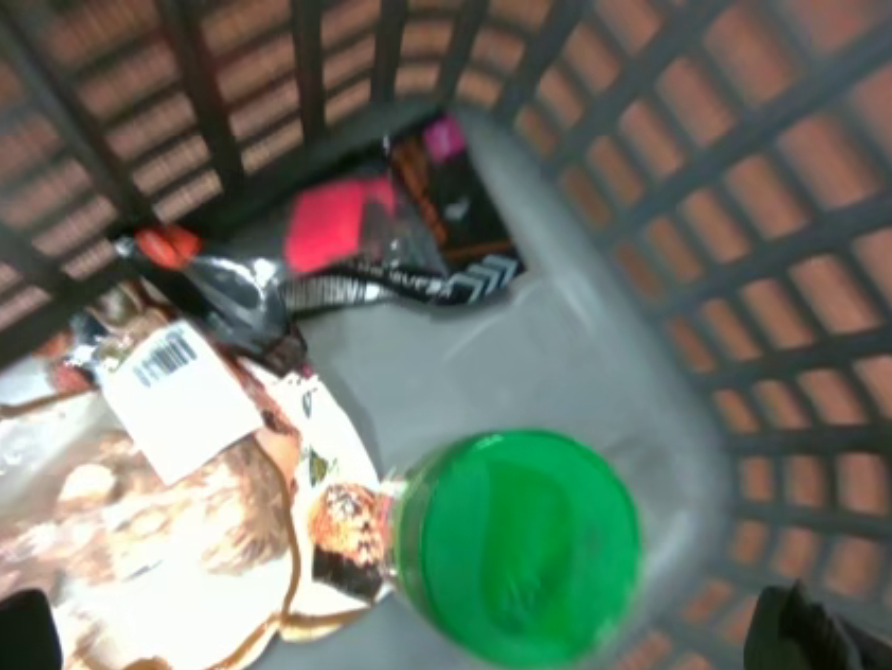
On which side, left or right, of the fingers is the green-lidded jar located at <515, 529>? Right.
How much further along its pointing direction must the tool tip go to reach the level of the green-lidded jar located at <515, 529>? 7.8 centimeters.
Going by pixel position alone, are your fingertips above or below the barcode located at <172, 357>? Below.
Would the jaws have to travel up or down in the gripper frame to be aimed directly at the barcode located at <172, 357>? Down.
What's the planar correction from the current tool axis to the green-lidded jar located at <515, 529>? Right by 3.0 centimeters; down by 4.4 centimeters.
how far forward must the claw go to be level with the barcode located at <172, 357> 14.8 centimeters.
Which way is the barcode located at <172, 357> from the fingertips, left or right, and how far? Left by 8.1 centimeters.
